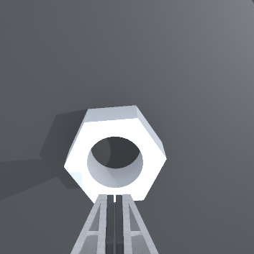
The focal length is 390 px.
What's the camera's distance to the nut seen at <107, 177>?
Options: 3.9 inches | 7.0 inches
Answer: 7.0 inches
Looking at this photo, what's the depth of the point at <88, 78>?
Options: 6.9 inches | 12.9 inches
Answer: 6.9 inches
How far apart, point to point, are the point at <203, 149> and the nut seen at <107, 177>?
Options: 1.9 inches | 5.4 inches | 9.2 inches | 3.2 inches
Answer: 1.9 inches
